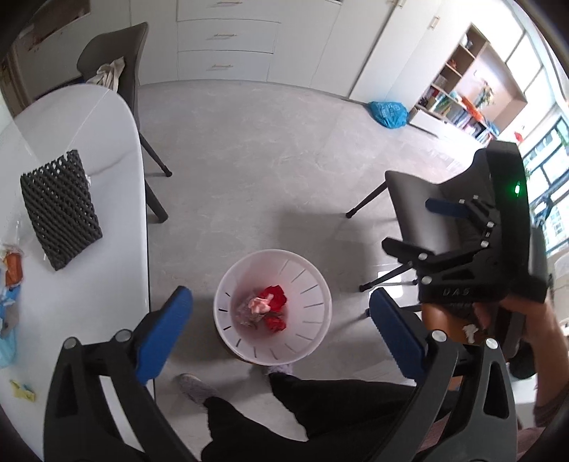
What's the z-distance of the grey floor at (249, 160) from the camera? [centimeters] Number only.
124.3
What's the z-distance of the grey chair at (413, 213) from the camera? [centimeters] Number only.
75.5
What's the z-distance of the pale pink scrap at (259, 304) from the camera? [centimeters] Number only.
61.7
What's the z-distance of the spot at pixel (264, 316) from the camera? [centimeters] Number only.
63.4
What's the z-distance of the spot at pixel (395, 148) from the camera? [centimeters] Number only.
167.9
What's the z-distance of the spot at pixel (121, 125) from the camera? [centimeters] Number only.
27.8
